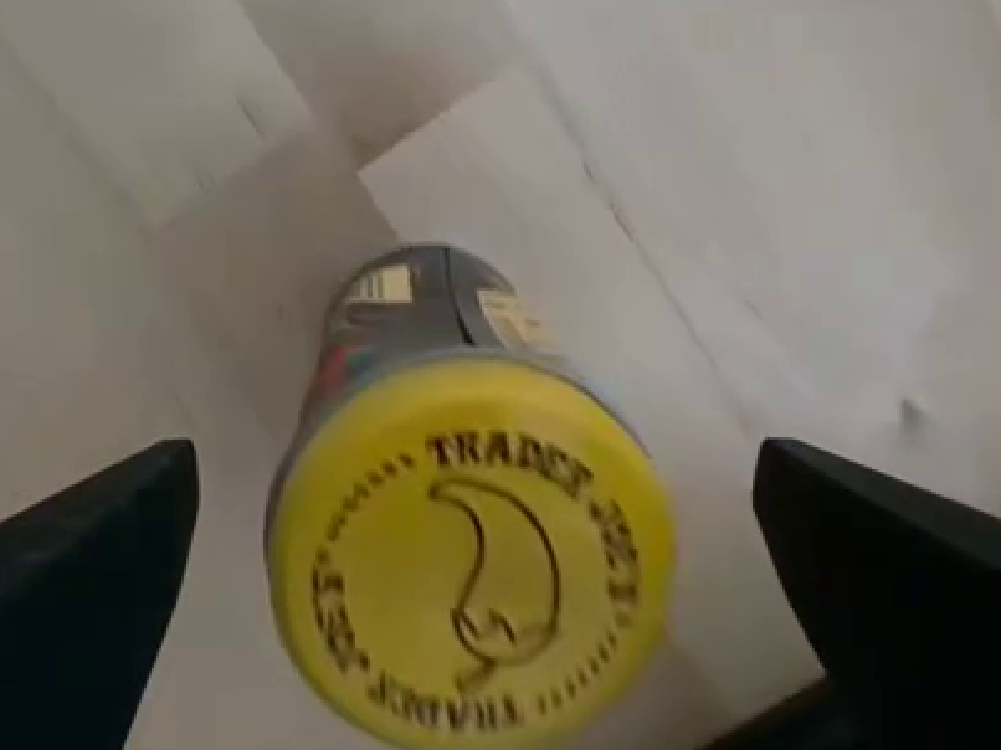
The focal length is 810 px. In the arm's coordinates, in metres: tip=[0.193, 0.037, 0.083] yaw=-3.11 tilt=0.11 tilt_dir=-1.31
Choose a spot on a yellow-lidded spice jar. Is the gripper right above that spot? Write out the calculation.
Yellow-lidded spice jar: at (473, 562)
Going straight down, the gripper lands at: (484, 478)
Error right in the picture ≈ -0.002 m
Error up in the picture ≈ -0.002 m
Picture right, in the arm's axes = (cos(yaw), sin(yaw)) = (cos(-3.11), sin(-3.11)) = (-1.000, -0.032)
Picture up, in the arm's axes = (-sin(yaw), cos(yaw)) = (0.032, -1.000)
Move = error right × picture right + error up × picture up = -0.002 × (-1.000, -0.032) + (-0.002) × (0.032, -1.000) = (0.002, 0.002) m
New position = tip + move = (0.193, 0.037) + (0.002, 0.002) = (0.195, 0.039) m
Length of the move = √(0.002² + 0.002²) = 0.003 m
Lined up (within 0.02 m)? 0.003 < 0.02, so yes
